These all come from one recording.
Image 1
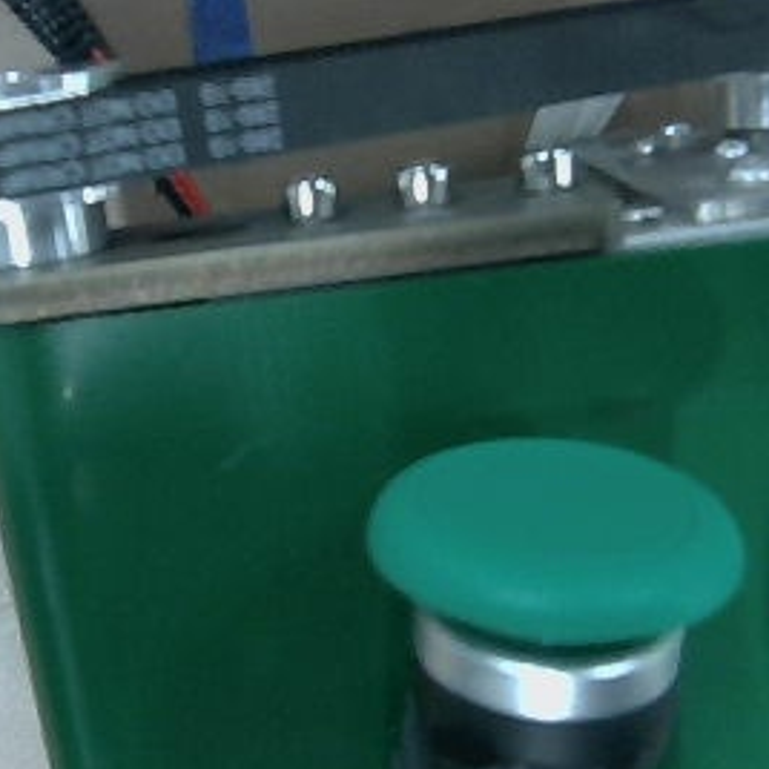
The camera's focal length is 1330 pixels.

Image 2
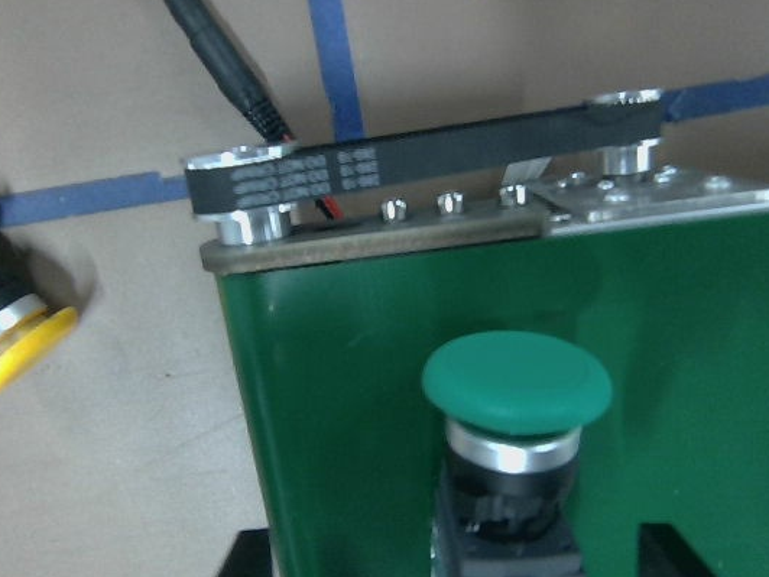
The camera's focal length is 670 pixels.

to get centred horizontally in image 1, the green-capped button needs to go left.
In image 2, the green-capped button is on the right.
